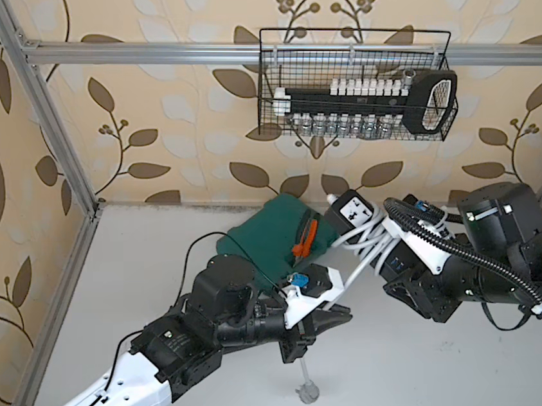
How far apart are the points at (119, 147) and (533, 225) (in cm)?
96.2
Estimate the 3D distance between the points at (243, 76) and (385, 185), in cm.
45.8
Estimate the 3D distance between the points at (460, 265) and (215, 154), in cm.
75.7
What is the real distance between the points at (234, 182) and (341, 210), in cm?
63.6
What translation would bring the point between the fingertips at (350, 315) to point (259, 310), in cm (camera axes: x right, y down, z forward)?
-12.2, -1.5, -6.6
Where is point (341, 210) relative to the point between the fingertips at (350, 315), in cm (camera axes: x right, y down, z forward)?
-1.6, -14.3, -3.4
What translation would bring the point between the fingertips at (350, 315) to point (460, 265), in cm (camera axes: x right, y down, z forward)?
10.5, -7.3, -13.2
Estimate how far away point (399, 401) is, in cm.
90.7
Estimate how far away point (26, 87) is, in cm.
97.8
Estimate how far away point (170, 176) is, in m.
1.20
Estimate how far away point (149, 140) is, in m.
1.12
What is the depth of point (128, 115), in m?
1.07
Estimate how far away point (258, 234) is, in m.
1.10
